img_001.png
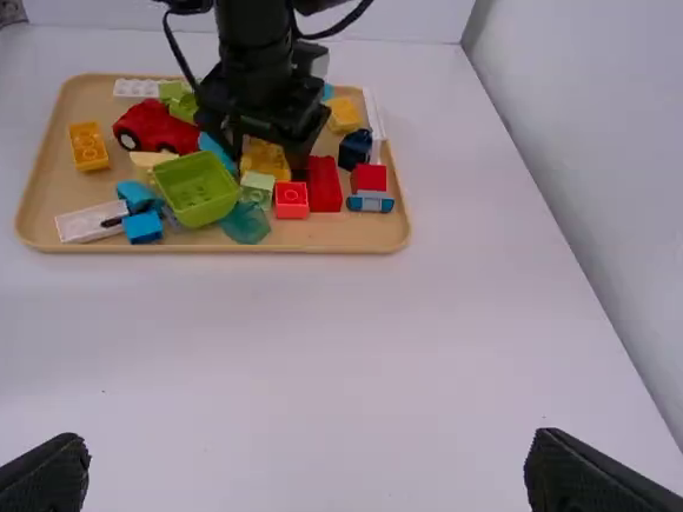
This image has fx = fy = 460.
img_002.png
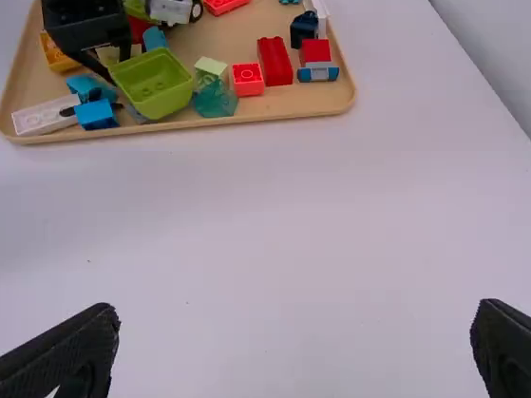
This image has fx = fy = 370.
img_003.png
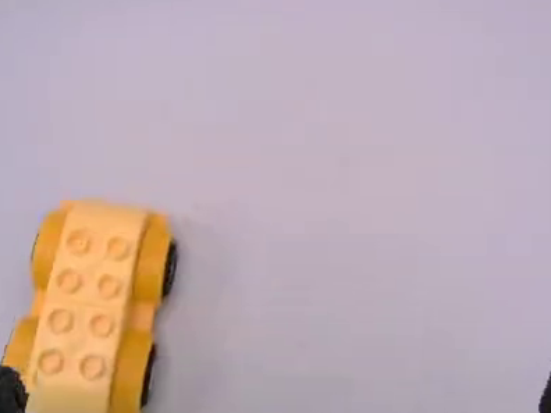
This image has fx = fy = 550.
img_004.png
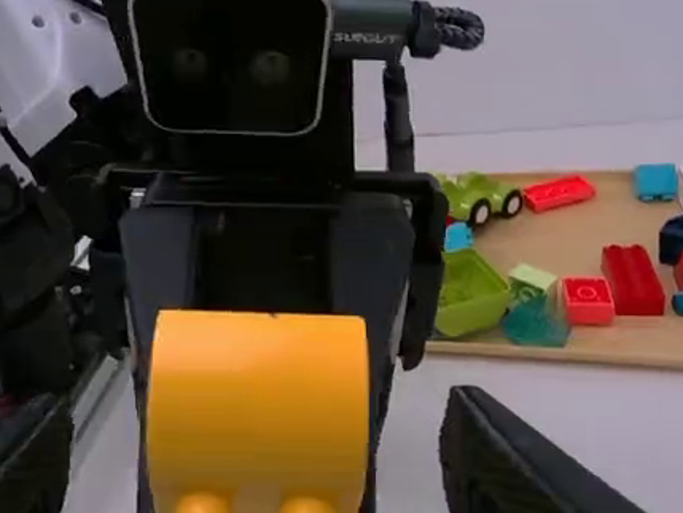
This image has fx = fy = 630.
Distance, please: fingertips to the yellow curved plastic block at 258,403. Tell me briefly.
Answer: Estimated at 1.1 centimetres.
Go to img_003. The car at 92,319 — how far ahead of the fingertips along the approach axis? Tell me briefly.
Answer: About 10.1 centimetres, forward only.
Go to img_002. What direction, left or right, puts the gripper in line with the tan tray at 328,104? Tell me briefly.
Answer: Right!
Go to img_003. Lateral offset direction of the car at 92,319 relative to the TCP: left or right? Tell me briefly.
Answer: That's left.
